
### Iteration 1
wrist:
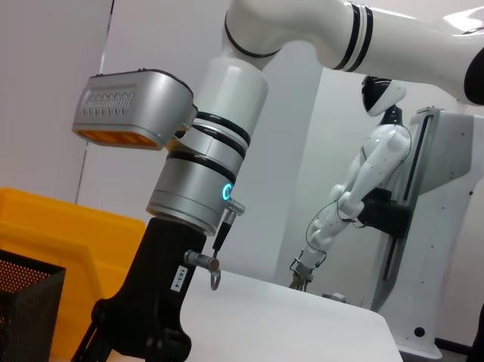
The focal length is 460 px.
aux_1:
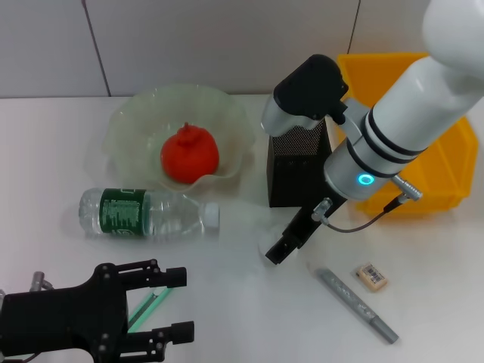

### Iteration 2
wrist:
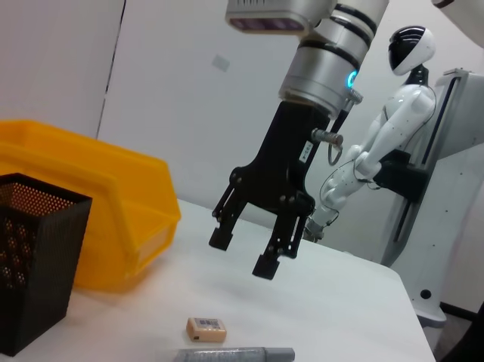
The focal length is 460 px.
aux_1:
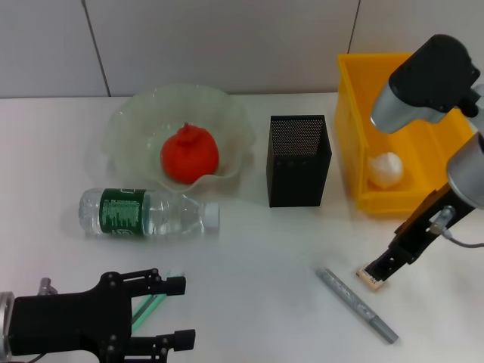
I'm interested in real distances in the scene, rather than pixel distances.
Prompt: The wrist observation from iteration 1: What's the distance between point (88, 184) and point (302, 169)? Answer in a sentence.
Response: My estimate is 1917 millimeters.

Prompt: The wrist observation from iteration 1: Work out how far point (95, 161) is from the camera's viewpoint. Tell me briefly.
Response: Estimated at 878 millimeters.

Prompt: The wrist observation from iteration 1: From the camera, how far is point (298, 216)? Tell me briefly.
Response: Somewhere near 2708 millimeters.

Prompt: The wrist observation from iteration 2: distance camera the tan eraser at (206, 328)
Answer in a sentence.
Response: It's about 416 millimeters away.

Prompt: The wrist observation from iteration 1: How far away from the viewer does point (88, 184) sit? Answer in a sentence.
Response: The camera is 883 millimeters from point (88, 184).

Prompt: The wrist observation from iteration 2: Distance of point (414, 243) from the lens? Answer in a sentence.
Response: I'd say 2003 millimeters.

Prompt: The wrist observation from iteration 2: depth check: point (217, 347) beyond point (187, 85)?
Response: No

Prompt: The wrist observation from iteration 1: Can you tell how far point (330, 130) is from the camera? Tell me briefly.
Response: Around 2642 millimeters.

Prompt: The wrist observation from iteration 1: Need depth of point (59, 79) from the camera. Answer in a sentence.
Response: Point (59, 79) sits about 750 millimeters away.

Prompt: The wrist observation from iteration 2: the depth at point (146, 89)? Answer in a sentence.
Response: It's roughly 853 millimeters from the lens.

